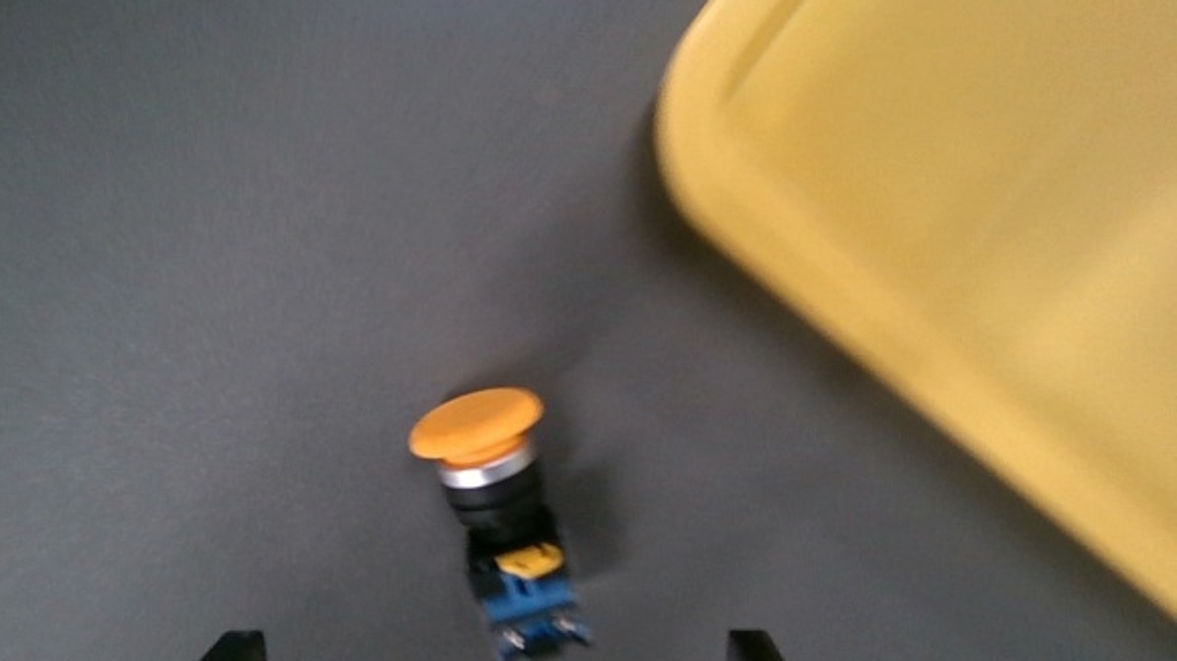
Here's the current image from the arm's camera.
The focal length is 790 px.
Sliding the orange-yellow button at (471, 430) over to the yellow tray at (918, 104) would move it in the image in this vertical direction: up.
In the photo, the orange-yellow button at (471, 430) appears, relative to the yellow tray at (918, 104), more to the left.
